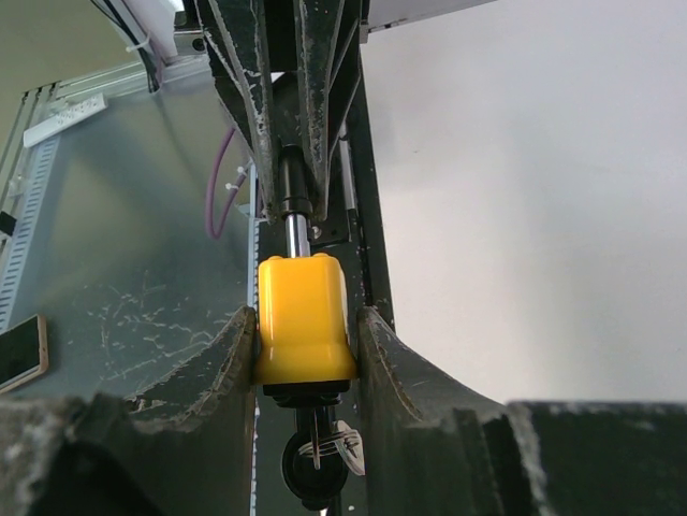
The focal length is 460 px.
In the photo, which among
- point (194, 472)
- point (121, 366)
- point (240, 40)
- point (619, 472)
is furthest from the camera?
point (121, 366)

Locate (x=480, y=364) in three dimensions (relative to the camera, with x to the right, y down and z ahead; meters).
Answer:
(0.122, 0.096, 0.426)

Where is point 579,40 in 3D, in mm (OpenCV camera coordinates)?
(283, -263, 575)

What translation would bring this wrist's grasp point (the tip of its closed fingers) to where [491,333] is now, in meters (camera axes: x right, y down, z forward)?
(0.147, 0.052, 0.288)

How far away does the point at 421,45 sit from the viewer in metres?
0.629

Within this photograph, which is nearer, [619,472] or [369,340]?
[619,472]

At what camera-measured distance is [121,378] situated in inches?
19.29

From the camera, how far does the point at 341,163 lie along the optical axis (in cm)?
55.9

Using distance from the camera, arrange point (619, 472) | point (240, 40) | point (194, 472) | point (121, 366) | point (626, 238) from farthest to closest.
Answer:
point (121, 366) → point (626, 238) → point (240, 40) → point (194, 472) → point (619, 472)

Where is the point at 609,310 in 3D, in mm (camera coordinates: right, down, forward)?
(235, 46, 425)

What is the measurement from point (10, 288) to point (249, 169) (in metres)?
0.364

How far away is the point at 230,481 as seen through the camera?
3.58 inches

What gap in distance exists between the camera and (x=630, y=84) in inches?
20.88

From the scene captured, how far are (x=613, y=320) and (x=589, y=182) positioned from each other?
0.148m

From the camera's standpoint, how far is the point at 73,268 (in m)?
0.581

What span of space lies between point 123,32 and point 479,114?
536 mm

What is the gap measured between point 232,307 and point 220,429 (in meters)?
0.433

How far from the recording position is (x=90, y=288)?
0.558 m

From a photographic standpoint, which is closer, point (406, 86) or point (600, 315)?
point (600, 315)

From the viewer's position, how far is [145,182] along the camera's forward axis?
2.050 ft

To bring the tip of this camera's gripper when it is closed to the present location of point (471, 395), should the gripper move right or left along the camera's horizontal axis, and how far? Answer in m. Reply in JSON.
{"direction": "right", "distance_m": 0.033}

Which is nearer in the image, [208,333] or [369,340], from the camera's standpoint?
[369,340]

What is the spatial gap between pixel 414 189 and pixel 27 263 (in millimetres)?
527

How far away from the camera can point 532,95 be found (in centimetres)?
55.2

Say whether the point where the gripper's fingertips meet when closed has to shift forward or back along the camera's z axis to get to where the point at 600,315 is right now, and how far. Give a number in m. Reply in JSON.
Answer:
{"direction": "forward", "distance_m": 0.276}

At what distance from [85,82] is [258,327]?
0.842m

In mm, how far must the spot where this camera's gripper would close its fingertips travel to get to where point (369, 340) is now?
39
